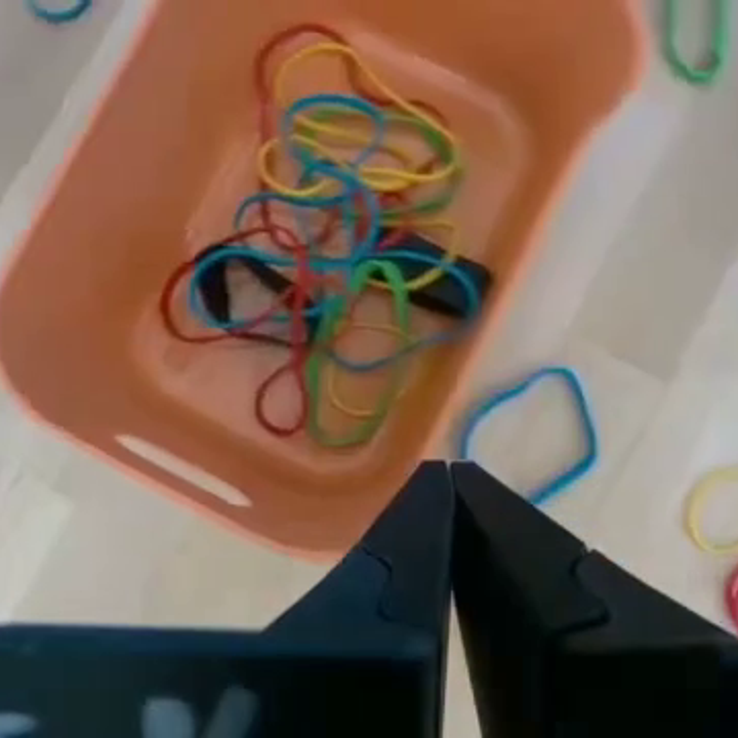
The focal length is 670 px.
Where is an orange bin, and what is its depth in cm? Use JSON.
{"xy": [525, 68], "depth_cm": 25.3}
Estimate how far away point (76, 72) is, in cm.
28.3
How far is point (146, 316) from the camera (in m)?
0.269
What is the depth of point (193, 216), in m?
0.271
